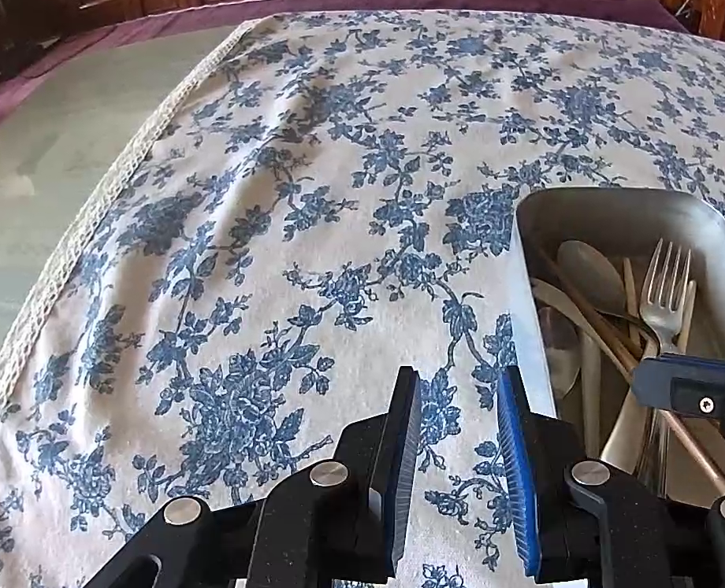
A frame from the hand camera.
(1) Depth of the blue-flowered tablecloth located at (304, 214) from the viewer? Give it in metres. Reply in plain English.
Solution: It's 0.323 m away.
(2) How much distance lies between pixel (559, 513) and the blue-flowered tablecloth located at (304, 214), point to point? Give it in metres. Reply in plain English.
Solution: 0.276 m or so.
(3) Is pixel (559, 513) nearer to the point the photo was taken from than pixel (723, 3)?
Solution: yes
